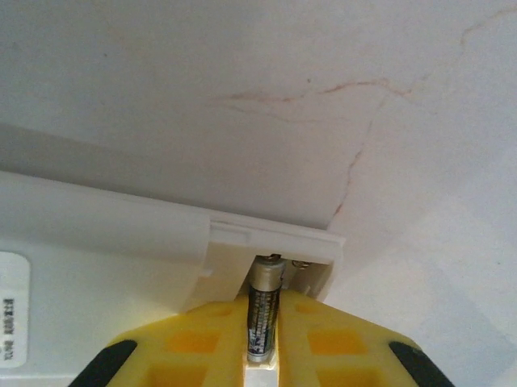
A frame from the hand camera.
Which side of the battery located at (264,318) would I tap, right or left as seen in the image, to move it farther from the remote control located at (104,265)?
left
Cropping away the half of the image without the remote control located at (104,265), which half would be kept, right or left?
left
